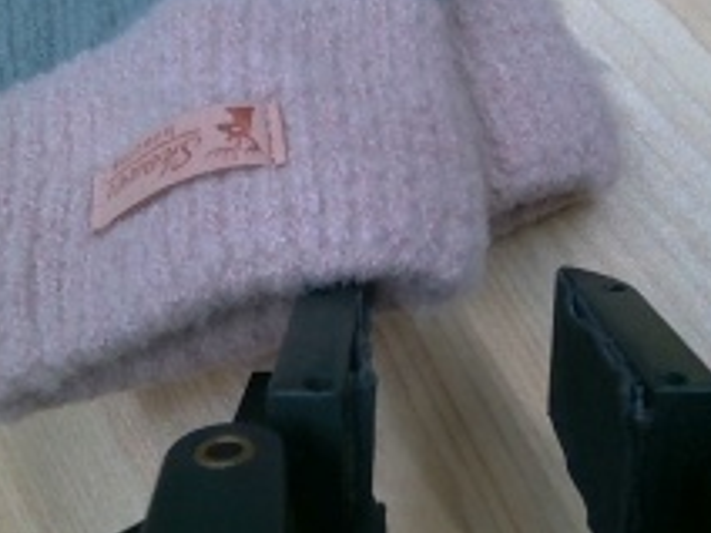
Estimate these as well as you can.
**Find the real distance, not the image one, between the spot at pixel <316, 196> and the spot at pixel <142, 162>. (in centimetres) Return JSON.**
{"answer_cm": 2.9}

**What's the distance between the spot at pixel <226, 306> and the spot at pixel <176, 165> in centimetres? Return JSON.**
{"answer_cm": 2.3}

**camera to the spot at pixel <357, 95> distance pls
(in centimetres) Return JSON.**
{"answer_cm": 11.8}

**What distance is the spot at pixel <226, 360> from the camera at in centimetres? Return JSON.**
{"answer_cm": 11.1}

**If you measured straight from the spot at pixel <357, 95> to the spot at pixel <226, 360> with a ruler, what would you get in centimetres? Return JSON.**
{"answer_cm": 4.7}

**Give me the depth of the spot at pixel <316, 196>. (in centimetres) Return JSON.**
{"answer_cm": 10.9}

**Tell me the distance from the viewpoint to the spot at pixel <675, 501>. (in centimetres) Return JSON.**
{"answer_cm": 7.0}

